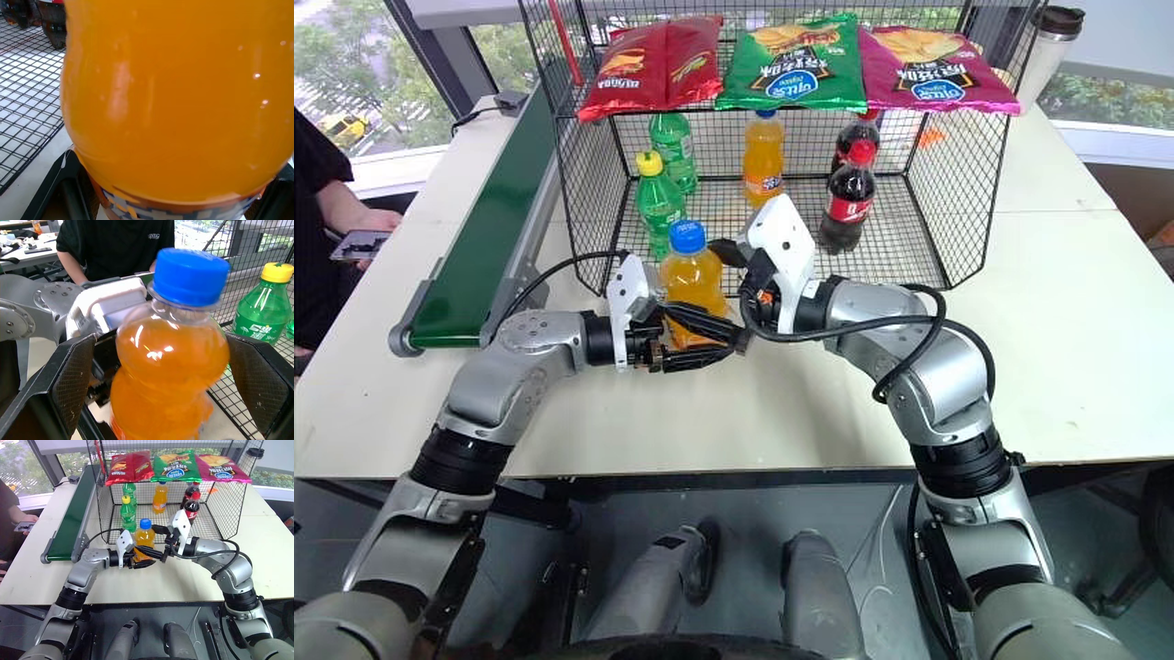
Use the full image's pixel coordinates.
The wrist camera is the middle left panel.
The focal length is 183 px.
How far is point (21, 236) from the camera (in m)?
1.251
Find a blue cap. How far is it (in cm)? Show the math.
Location: (189, 277)
Edges: (154, 272), (225, 283)
Span in the image = √((225 − 154)² + (283 − 272)²) = 72 px
Physical span ≈ 2.7 cm
Distance from the camera = focal length × physical span / span in the image = 183 × 2.7 / 72 = 6.9 cm
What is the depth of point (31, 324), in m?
0.177
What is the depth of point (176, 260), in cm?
6.4
